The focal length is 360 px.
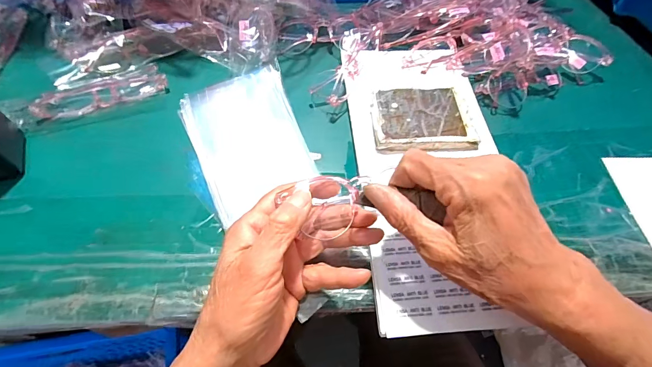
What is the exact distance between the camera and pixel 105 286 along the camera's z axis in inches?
10.89

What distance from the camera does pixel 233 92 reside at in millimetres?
384

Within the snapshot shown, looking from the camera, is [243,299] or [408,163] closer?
[243,299]

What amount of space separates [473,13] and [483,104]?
11.1 cm

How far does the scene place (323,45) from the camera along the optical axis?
43.8 centimetres

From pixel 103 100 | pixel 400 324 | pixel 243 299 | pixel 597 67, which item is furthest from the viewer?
pixel 597 67

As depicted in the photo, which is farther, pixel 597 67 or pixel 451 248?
pixel 597 67

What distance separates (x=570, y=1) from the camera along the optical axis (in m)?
0.511

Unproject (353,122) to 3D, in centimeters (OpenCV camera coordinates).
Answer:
(2.8, -6.2, 35.8)

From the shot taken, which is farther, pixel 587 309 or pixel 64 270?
pixel 64 270

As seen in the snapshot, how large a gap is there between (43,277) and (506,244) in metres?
0.336

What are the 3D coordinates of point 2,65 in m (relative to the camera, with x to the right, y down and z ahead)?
(-0.350, -0.127, 0.385)

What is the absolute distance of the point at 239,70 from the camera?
40.5cm

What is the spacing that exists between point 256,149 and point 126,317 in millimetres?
176

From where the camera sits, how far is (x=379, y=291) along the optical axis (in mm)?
272

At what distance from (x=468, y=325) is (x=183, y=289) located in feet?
0.716

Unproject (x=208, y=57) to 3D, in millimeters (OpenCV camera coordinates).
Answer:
(-134, -143, 405)

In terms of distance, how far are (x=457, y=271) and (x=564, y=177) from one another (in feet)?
0.695

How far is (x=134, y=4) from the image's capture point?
1.269 feet

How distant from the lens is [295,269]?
0.259 meters

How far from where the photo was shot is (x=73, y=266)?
28.4 cm

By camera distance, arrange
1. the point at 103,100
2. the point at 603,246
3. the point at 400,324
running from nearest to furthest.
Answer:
1. the point at 400,324
2. the point at 603,246
3. the point at 103,100

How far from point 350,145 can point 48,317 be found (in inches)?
11.25
